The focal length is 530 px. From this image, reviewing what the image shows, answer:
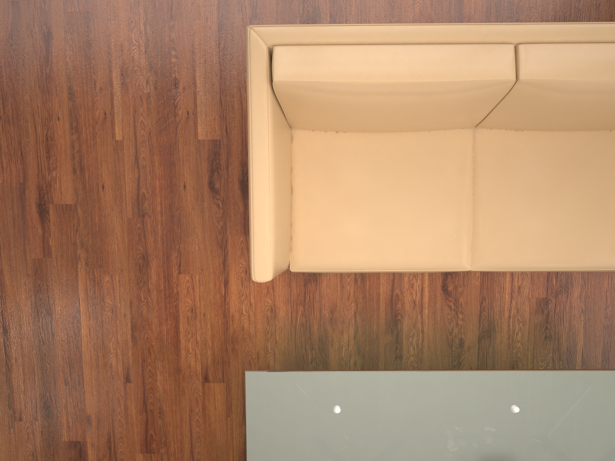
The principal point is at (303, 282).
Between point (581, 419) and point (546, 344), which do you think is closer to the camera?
point (581, 419)

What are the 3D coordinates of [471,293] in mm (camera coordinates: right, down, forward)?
(835, 56, 2642)

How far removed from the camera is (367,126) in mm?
2043

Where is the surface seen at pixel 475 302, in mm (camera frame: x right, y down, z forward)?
(861, 104, 2649)

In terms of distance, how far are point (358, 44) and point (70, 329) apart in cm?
194

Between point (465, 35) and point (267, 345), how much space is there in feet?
5.35

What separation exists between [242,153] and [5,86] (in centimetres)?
118

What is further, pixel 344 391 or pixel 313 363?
pixel 313 363

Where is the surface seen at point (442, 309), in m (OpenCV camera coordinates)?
(0.69, 0.14, 2.65)

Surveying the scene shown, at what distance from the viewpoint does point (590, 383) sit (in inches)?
83.3

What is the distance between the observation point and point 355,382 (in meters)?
2.12

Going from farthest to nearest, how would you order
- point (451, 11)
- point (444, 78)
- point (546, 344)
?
1. point (546, 344)
2. point (451, 11)
3. point (444, 78)

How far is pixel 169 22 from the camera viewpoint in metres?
2.51

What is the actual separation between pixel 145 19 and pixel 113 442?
2.10 meters

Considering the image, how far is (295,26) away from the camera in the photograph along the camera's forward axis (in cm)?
175

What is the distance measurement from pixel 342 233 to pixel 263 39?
0.80 m

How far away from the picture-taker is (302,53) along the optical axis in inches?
68.1

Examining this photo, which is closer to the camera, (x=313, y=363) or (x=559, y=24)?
(x=559, y=24)

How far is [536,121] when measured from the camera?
2013 mm

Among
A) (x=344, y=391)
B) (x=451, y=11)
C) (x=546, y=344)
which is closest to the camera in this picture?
(x=344, y=391)

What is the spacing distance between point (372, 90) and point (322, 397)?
1168mm

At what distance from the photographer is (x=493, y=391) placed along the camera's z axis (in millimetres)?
2121

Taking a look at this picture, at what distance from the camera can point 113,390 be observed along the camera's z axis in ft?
8.89
